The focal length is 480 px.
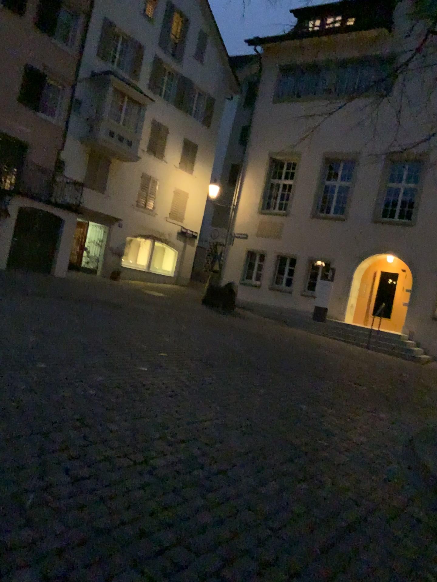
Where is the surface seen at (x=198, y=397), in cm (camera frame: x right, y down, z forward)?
(-20, 116, 495)

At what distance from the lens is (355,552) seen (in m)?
2.49

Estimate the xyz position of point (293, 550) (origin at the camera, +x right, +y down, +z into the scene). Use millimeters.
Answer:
(375, 1315, 2391)

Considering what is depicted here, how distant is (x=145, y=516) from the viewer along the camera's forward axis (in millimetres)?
2424

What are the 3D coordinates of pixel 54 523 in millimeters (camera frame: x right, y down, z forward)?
(-744, 1088, 2205)

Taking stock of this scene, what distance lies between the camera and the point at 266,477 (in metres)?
3.24

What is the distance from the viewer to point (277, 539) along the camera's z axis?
8.11 ft

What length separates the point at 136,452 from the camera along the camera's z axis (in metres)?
3.22

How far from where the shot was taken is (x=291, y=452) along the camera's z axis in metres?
3.87

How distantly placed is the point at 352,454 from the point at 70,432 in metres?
2.37

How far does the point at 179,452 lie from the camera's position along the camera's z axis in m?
3.38

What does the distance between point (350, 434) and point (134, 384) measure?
2222 millimetres

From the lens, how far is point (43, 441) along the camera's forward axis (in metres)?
3.09

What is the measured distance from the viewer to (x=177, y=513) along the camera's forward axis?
8.22 feet
